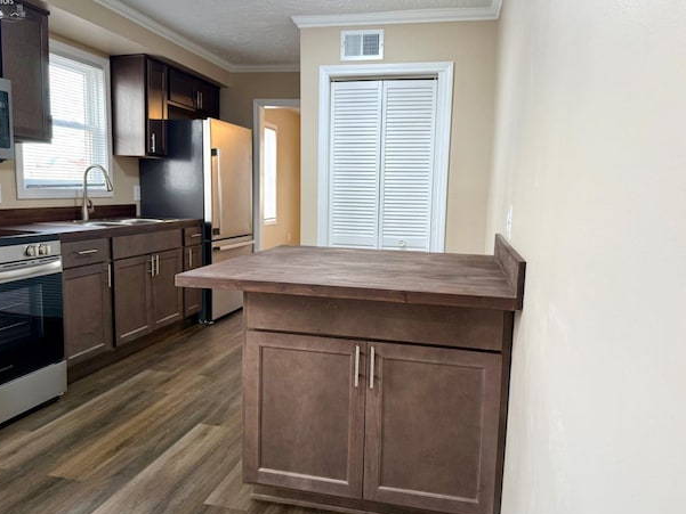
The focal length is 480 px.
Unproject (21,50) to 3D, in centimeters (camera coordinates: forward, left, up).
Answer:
(285, 189, 121)

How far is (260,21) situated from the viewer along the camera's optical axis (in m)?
3.78

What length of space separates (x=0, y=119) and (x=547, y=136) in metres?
2.72

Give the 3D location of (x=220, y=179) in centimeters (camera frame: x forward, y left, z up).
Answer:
(442, 111, 71)

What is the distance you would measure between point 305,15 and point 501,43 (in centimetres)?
149

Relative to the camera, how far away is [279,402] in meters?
1.83

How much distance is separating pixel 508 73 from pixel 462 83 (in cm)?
106

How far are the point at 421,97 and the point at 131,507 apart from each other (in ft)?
9.94

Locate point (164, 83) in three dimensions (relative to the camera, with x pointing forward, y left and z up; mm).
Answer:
(4305, 1582, 1542)

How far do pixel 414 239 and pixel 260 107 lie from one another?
2.71 metres

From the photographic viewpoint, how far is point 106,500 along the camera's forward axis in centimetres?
194

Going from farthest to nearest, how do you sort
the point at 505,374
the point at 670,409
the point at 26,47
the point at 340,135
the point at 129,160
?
the point at 129,160
the point at 340,135
the point at 26,47
the point at 505,374
the point at 670,409

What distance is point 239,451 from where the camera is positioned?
7.62 ft

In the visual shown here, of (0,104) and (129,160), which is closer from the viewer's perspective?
(0,104)

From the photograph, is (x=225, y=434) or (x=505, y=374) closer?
(x=505, y=374)

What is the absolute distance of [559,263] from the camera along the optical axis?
0.99m

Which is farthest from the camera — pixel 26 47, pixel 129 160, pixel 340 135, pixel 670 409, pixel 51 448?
pixel 129 160

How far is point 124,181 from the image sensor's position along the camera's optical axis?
436 cm

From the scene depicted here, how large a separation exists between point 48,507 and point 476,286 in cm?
184

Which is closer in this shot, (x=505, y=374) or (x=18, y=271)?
(x=505, y=374)

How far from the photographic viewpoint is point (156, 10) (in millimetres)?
3602

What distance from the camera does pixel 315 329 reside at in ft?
5.75

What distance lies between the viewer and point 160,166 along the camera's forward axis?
14.6 ft
